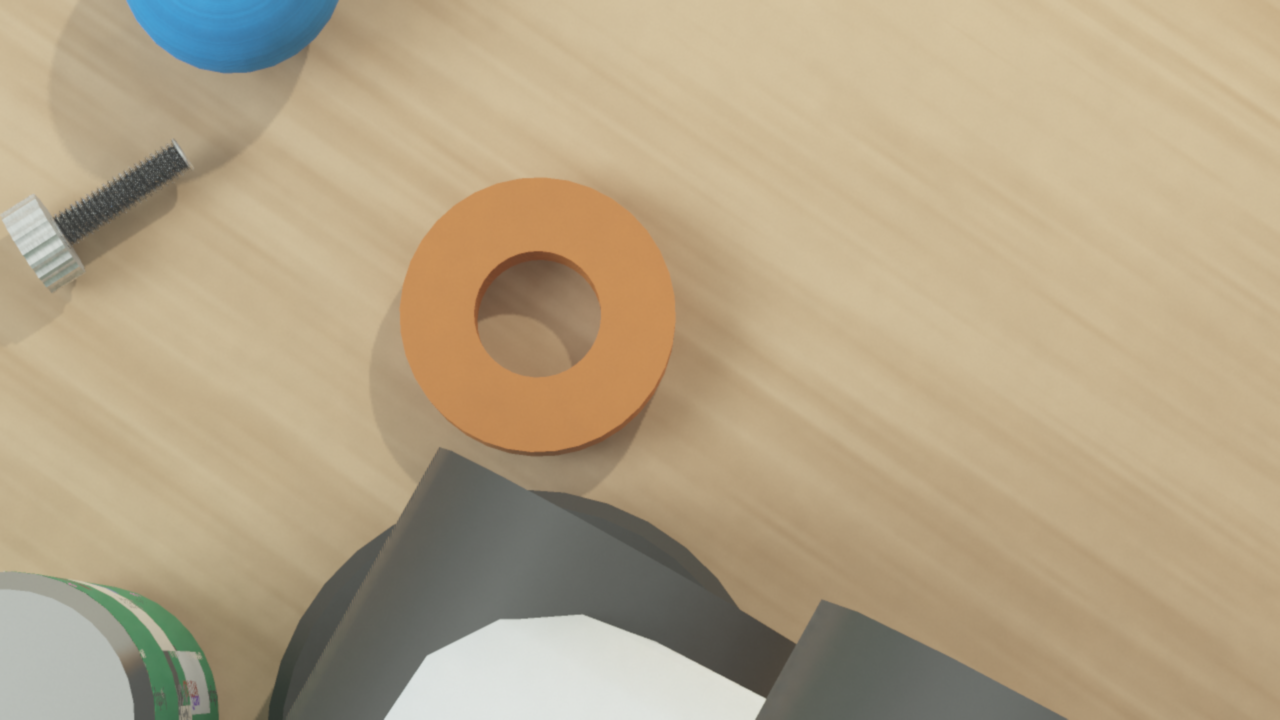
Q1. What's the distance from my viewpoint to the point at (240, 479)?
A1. Around 34.4 inches.

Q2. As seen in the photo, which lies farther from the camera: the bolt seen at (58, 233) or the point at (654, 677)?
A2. The bolt seen at (58, 233).

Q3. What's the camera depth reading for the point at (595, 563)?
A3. Around 28.5 inches.

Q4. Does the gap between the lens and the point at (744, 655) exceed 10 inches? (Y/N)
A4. Y.

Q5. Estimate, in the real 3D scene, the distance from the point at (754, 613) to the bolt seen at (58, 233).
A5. Around 7.9 inches.

